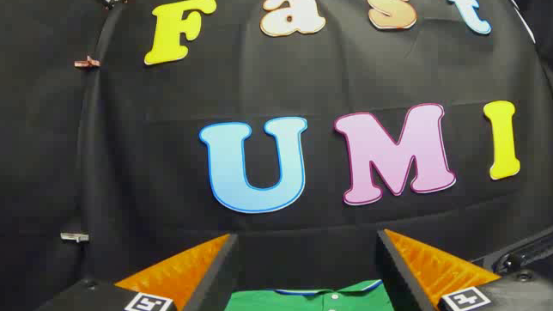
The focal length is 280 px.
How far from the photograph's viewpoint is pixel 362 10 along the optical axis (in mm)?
932

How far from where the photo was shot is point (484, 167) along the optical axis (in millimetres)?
784

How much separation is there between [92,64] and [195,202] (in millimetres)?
855

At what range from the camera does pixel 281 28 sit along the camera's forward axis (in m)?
0.97

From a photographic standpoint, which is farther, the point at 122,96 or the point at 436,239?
the point at 122,96

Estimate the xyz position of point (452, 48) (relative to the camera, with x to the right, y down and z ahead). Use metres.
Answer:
(0.682, -0.459, 0.859)

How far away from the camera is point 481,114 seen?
31.94 inches

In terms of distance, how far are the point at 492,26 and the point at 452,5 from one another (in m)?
0.22

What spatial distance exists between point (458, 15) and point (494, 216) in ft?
3.13

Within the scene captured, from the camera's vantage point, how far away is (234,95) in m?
0.94

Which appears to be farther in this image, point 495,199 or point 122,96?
point 122,96

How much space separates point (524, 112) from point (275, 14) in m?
1.12

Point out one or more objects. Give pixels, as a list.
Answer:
- small square marker (149,304)

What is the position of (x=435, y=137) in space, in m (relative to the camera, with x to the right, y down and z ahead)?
(0.525, -0.057, 0.826)

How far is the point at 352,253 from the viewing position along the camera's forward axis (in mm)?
815

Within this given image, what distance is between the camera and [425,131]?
2.735ft

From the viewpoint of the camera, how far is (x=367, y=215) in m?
0.83
